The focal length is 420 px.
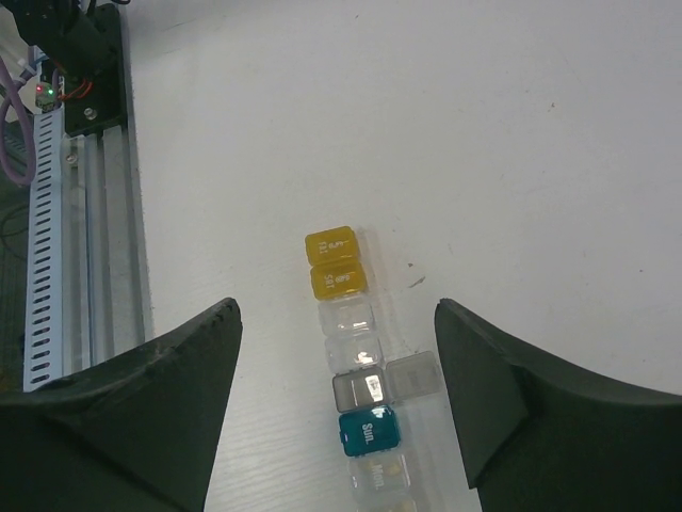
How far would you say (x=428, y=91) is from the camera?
1.360ft

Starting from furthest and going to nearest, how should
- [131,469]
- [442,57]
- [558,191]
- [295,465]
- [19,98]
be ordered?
[19,98]
[442,57]
[558,191]
[295,465]
[131,469]

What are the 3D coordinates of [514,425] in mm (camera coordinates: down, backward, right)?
(34, -84, 35)

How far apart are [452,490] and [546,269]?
0.182m

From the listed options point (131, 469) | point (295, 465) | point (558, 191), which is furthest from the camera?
point (558, 191)

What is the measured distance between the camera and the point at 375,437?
0.285m

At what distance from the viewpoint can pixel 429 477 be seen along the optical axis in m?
0.293

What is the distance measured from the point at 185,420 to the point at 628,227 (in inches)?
14.42

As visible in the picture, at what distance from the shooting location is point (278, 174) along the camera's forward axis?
404 millimetres

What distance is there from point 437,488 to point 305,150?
31.1cm

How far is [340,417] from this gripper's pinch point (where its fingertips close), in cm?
17.3

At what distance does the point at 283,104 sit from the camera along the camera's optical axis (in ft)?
1.427

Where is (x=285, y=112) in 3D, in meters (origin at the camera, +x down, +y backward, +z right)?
(-0.152, -0.431, -0.060)

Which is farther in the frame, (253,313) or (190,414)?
(253,313)

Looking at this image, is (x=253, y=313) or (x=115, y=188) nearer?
(x=253, y=313)

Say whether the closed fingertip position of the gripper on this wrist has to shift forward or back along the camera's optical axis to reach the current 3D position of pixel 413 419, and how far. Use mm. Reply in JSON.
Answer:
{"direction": "forward", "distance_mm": 158}

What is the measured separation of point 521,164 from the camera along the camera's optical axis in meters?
0.370

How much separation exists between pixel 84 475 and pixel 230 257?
325 mm

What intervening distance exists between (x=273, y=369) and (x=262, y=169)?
0.194 metres

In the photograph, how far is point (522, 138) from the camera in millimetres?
380

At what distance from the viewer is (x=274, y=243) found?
1.239 feet

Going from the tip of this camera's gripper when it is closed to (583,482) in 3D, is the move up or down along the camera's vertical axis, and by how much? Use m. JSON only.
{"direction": "down", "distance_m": 0.017}

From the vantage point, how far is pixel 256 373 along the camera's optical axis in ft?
1.107

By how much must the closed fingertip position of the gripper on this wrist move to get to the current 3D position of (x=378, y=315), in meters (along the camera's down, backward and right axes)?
(0.028, -0.191, 0.031)

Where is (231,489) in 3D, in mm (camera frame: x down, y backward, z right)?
(173, -309, -83)

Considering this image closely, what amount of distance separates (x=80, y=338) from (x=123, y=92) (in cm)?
28.2

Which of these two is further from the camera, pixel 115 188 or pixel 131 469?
pixel 115 188
